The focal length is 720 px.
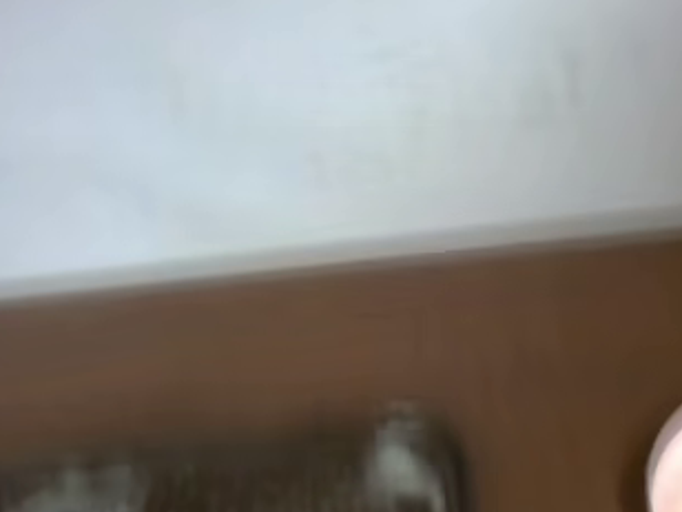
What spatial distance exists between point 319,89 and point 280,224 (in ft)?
0.471

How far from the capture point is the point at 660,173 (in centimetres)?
64.6

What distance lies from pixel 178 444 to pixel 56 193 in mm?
267

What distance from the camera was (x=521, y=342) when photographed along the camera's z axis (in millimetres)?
591

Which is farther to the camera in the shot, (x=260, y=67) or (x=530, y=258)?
(x=530, y=258)

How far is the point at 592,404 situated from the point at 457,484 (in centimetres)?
12.6

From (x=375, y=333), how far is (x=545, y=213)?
205mm

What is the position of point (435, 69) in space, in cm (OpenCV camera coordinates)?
(7.9, -15.4, 59.8)

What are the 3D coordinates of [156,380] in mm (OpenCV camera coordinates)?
(-155, 107, 635)

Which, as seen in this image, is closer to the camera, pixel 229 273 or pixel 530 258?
pixel 530 258

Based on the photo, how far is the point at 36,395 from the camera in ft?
2.124

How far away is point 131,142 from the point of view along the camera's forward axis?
0.653m

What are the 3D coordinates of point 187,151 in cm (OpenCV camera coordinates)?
(-13.1, -9.0, 65.6)

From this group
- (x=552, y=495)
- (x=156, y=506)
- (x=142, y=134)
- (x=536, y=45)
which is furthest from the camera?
(x=142, y=134)

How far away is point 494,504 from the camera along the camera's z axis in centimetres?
47.4

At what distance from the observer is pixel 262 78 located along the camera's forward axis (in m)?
0.611

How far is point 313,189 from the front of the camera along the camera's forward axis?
675 millimetres

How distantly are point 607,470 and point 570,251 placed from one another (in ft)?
0.831

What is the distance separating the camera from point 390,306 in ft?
2.156

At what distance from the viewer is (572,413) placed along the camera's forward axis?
1.711ft

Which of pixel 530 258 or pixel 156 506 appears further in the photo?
pixel 530 258

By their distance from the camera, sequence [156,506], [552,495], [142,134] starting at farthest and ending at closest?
[142,134] → [156,506] → [552,495]

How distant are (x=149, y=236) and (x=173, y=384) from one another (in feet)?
0.524
